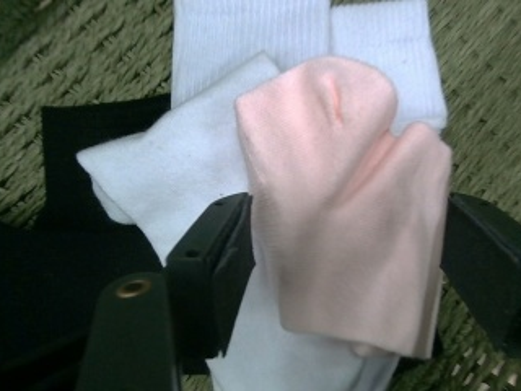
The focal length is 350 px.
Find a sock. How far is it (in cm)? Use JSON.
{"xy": [227, 30], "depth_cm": 15.4}
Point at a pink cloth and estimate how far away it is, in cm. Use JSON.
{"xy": [349, 183], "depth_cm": 11.7}
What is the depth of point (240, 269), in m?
0.09
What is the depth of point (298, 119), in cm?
11.8
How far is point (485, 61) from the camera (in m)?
0.18
